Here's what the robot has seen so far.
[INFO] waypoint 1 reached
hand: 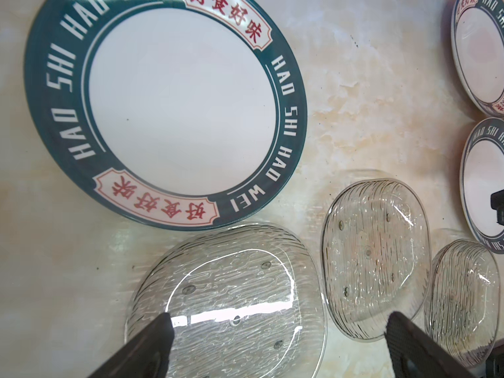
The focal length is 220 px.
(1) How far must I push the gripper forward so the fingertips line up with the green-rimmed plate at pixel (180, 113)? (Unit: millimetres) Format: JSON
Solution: {"value_mm": 114}
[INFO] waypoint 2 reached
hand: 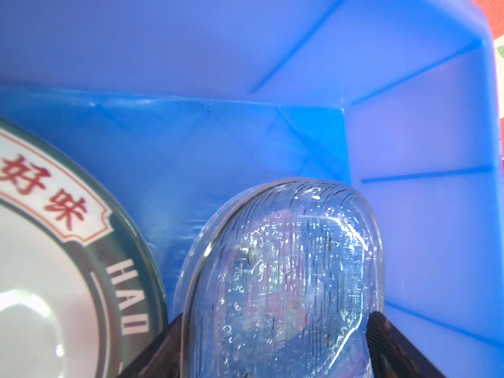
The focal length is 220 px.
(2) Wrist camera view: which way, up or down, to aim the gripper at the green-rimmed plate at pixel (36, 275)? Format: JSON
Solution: {"value": "up"}
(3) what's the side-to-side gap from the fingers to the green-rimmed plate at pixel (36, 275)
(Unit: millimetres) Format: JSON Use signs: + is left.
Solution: {"left_mm": 90}
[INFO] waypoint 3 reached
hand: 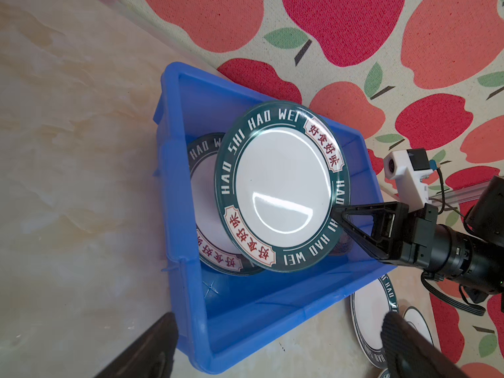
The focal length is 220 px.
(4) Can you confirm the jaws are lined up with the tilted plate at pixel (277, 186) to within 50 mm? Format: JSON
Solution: {"value": true}
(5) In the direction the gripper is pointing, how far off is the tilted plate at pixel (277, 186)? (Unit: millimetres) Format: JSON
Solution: {"value_mm": 182}
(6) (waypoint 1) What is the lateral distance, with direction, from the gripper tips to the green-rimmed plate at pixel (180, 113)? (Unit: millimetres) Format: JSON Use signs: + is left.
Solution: {"left_mm": 73}
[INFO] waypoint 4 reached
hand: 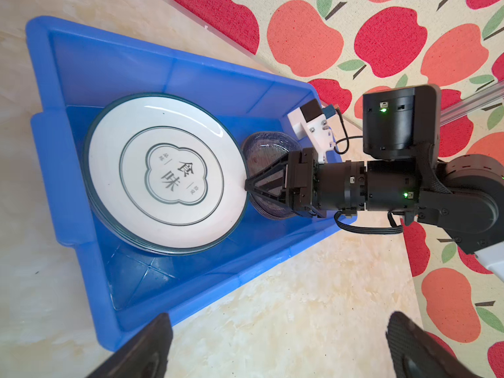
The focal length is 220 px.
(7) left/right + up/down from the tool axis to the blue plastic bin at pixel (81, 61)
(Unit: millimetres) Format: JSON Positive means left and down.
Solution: {"left_mm": 177, "down_mm": -98}
